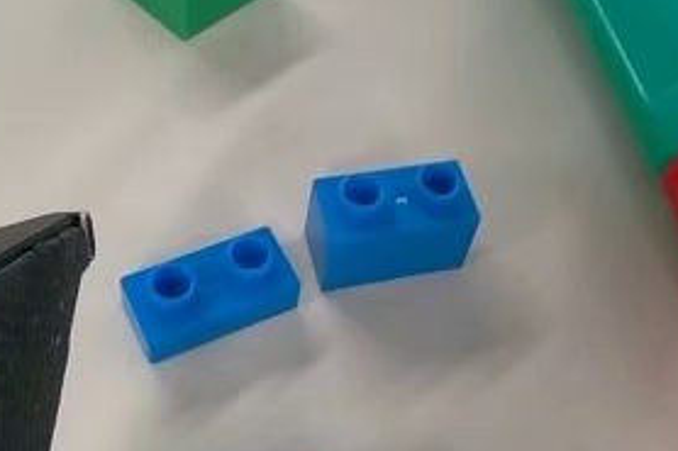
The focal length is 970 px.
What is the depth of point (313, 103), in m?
0.256
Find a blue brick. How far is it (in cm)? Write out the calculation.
Pixel: (381, 223)
Edge pixels: (308, 237), (477, 207)
Size in the image = sqrt((477 - 308)^2 + (237 - 207)^2) = 172 px
True size: about 3.6 cm
Distance = focal length * true size / size in the image = 970 * 3.6 / 172 = 20.3 cm
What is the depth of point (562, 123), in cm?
25.8
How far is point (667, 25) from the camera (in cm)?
21.9
